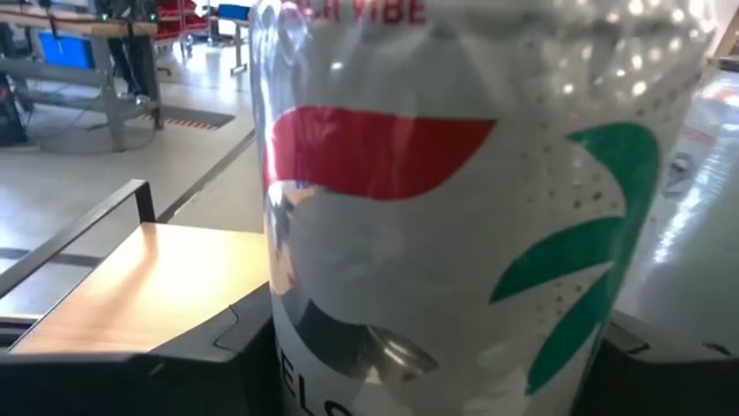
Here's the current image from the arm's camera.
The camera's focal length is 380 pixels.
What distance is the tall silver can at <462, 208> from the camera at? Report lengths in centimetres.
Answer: Roughly 4.7 cm.
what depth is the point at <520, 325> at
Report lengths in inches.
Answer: The depth is 2.1 in.
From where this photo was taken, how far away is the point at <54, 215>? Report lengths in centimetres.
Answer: Looks like 186.6 cm.
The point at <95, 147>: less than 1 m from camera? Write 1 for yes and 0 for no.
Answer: 0
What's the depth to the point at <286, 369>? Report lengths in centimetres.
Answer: It's 6.7 cm away.
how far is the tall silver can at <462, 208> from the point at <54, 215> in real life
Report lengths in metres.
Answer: They're about 2.432 m apart.
